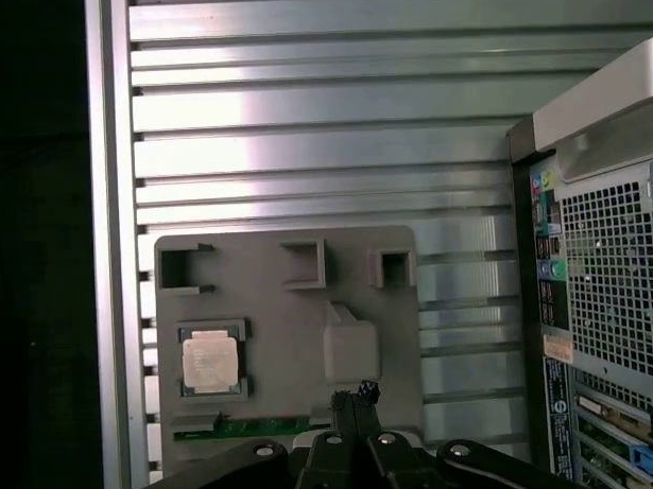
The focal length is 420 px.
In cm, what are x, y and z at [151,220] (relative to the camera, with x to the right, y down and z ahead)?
(-15.0, -2.1, 35.8)

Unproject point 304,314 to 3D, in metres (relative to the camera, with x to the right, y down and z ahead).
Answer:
(-0.019, 0.058, 0.351)

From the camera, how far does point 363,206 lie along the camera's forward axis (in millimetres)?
364

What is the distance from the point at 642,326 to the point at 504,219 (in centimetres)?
14.8

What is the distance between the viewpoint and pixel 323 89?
1.199 feet

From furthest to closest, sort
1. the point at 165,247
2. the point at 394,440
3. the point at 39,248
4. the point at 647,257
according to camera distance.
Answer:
the point at 39,248, the point at 165,247, the point at 647,257, the point at 394,440

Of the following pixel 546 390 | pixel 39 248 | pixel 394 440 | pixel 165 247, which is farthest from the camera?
pixel 39 248

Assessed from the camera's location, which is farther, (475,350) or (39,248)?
(39,248)

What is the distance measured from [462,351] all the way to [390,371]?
66 mm

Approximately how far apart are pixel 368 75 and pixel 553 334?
0.263 m

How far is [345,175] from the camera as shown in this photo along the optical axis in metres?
0.365

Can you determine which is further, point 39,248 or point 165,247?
point 39,248

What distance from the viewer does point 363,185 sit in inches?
14.35

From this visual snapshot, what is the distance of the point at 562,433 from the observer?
34.3 cm

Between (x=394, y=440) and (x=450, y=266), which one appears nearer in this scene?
(x=394, y=440)

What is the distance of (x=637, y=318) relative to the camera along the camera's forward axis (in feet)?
0.793

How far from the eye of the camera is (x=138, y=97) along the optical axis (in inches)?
14.21

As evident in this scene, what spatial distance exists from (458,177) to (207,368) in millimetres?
264

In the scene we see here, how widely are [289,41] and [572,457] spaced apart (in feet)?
1.399

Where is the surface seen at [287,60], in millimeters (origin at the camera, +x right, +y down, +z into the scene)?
(-34, -161, 368)

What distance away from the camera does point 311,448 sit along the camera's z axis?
108 mm

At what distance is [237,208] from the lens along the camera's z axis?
0.360 meters

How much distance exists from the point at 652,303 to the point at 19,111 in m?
1.477
